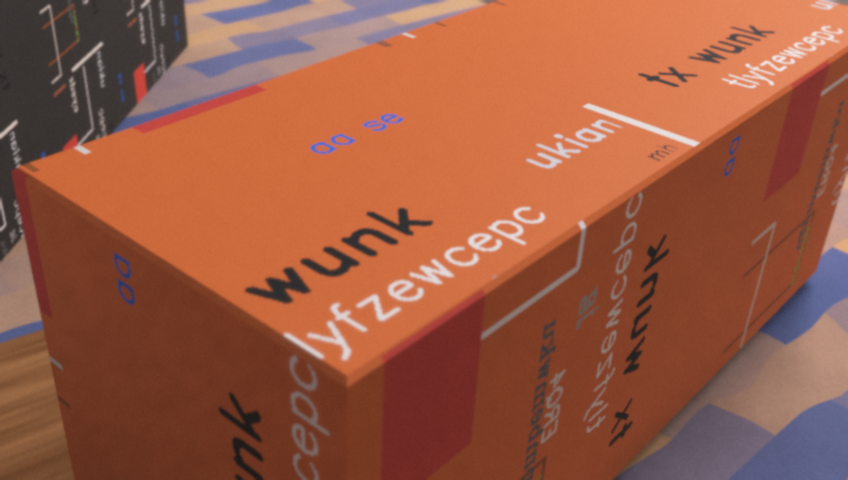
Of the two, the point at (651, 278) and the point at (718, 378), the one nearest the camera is the point at (651, 278).
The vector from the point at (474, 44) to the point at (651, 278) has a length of 64 mm.
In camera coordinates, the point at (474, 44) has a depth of 201 mm.
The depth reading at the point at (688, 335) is 199 mm.
